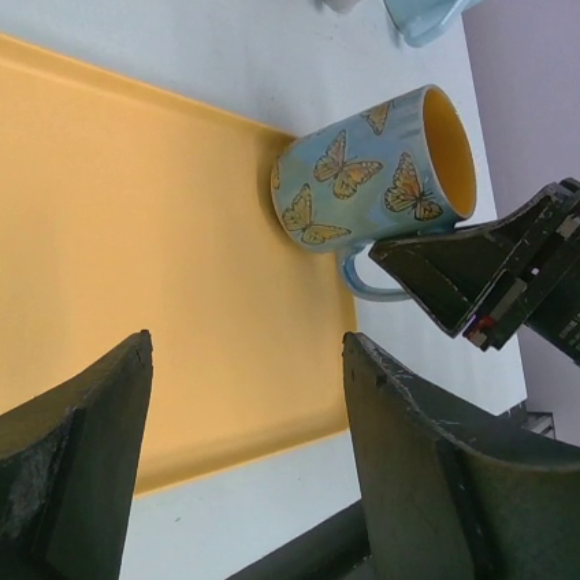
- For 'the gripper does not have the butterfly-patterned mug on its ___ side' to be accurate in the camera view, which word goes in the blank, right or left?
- Left.
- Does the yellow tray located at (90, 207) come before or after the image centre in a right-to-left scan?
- After.
